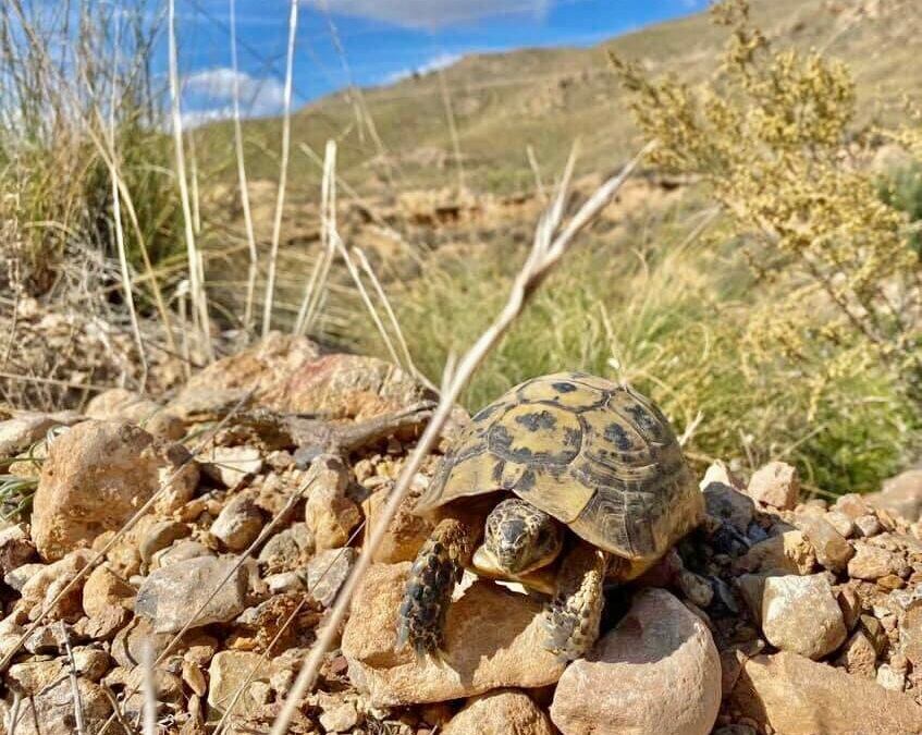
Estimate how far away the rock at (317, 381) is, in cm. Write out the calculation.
Edges: (177, 392), (431, 394)
Actual size ~ 16.1 cm
Apparent size = sqrt((431 - 177)**2 + (394 - 392)**2) = 254 px
Focal length ~ 810 px
Depth = focal length * actual size / apparent size = 810 * 16.1 / 254 = 51.3 cm
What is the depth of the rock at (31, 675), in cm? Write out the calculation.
Edges: (6, 685), (65, 668)
Actual size ~ 2.6 cm
Apparent size = sqrt((65 - 6)**2 + (685 - 668)**2) = 61 px
Depth = focal length * actual size / apparent size = 810 * 2.6 / 61 = 34.5 cm
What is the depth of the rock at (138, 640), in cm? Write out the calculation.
Edges: (111, 654), (172, 635)
Actual size ~ 2.8 cm
Apparent size = sqrt((172 - 111)**2 + (654 - 635)**2) = 64 px
Depth = focal length * actual size / apparent size = 810 * 2.8 / 64 = 35.4 cm
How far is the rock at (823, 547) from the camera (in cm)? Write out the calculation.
Edges: (800, 519), (846, 566)
Actual size ~ 3.3 cm
Apparent size = sqrt((846 - 800)**2 + (566 - 519)**2) = 66 px
Depth = focal length * actual size / apparent size = 810 * 3.3 / 66 = 40.5 cm
